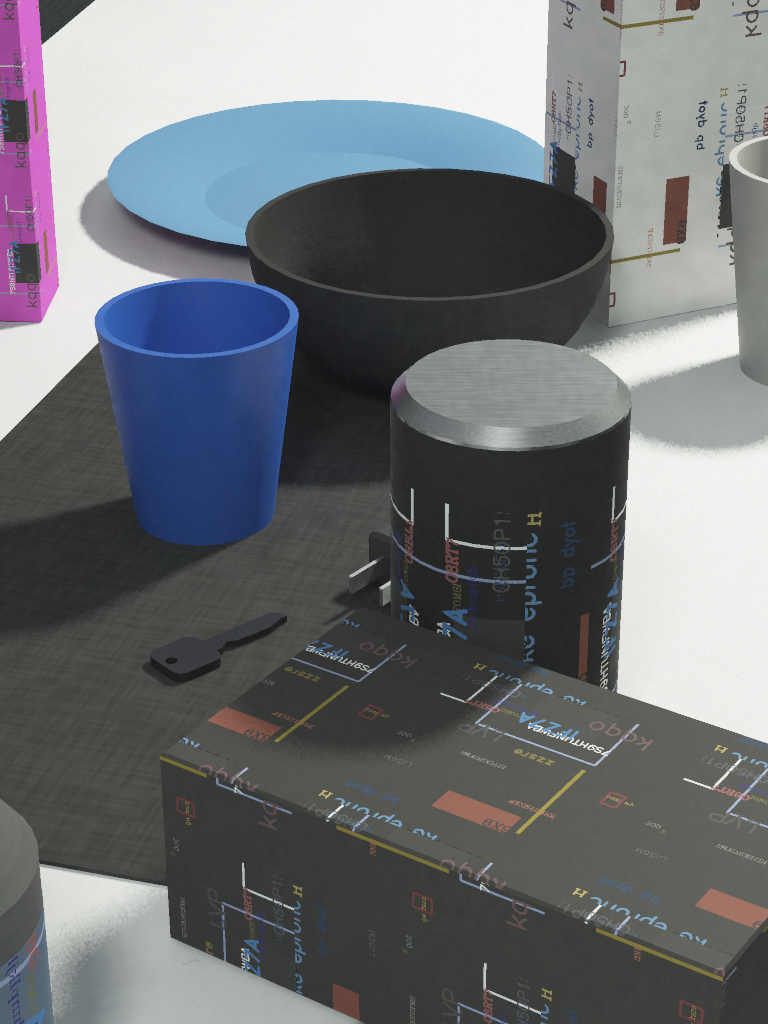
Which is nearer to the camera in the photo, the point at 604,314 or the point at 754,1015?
the point at 754,1015

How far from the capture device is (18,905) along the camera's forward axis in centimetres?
49.4

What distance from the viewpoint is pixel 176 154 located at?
114.7cm

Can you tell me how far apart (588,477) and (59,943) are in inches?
7.38

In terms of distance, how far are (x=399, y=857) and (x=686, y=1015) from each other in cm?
7.8

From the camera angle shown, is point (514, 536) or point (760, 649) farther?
point (760, 649)

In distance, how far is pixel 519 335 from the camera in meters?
0.873

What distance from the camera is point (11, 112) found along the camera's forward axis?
949mm

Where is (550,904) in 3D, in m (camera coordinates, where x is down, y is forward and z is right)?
(0.090, 0.536, 0.038)

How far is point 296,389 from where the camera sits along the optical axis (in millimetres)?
928

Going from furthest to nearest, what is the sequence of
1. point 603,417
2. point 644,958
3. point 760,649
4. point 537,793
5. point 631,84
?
point 631,84 > point 760,649 > point 603,417 > point 537,793 > point 644,958

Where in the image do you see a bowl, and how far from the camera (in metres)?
(427,257), 0.984 metres

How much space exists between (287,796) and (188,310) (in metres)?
0.296

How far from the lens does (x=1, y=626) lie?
76.5 cm

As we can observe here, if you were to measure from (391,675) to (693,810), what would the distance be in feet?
0.317

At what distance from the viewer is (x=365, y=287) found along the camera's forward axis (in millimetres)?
976

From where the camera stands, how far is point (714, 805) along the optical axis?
0.571 m

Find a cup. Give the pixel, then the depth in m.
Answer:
[200,403], 0.780 m

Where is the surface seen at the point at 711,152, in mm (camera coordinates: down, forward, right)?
(-149, 968, 135)
